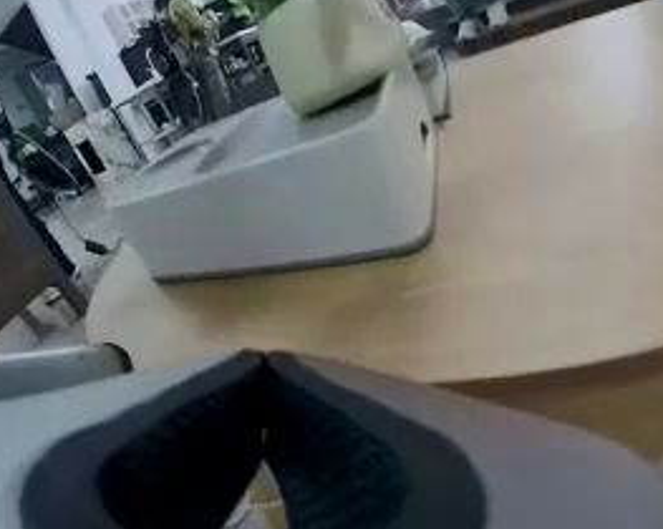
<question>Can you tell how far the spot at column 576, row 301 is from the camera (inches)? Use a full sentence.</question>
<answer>The spot at column 576, row 301 lies at roughly 6.4 in from the camera.</answer>
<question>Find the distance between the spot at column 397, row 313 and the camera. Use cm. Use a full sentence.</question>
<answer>The range from the camera to the spot at column 397, row 313 is 20.2 cm.</answer>
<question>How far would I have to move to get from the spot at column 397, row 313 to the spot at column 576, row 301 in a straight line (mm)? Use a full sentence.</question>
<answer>Measured point to point, the spot at column 397, row 313 and the spot at column 576, row 301 are 84 mm apart.</answer>
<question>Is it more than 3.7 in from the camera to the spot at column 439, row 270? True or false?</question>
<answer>true</answer>
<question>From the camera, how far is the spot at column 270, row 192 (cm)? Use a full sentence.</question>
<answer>From the lens, the spot at column 270, row 192 is about 22.4 cm away.</answer>
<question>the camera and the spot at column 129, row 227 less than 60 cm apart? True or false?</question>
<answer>true</answer>
